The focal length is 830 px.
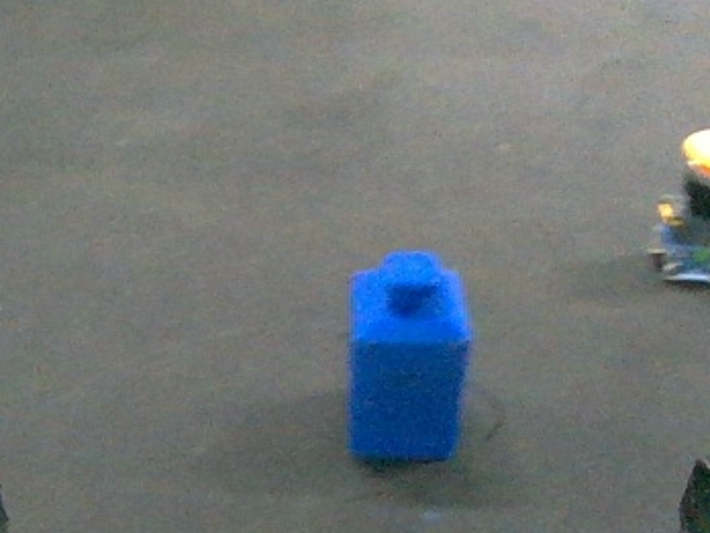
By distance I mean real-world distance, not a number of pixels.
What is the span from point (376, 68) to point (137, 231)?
0.322 m

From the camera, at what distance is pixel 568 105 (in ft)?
2.280

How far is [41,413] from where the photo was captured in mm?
383

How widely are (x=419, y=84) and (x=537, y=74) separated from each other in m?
0.106

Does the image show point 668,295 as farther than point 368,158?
No

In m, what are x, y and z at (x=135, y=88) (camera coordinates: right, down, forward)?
(-0.192, -0.155, 0.714)

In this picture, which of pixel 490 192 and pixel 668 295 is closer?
pixel 668 295

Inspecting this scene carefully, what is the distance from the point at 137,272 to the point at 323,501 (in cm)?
20.2

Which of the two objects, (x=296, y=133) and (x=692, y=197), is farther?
(x=296, y=133)

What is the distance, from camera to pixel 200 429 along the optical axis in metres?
0.378

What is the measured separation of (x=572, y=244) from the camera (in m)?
0.513

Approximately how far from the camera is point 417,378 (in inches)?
13.29

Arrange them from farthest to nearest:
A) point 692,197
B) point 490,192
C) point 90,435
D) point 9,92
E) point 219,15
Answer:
point 219,15, point 9,92, point 490,192, point 692,197, point 90,435

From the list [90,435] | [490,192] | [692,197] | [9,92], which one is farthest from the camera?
[9,92]

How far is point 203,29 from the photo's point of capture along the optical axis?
2.758 ft

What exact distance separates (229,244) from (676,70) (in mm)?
464

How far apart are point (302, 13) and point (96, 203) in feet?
1.358

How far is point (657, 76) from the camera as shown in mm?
754

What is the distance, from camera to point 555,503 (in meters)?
0.352

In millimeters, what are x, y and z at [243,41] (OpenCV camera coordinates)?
(-109, -217, 808)

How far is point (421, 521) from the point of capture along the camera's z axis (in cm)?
34.1

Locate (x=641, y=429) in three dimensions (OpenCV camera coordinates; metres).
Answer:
(0.130, 0.076, 0.389)

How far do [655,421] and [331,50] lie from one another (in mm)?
513
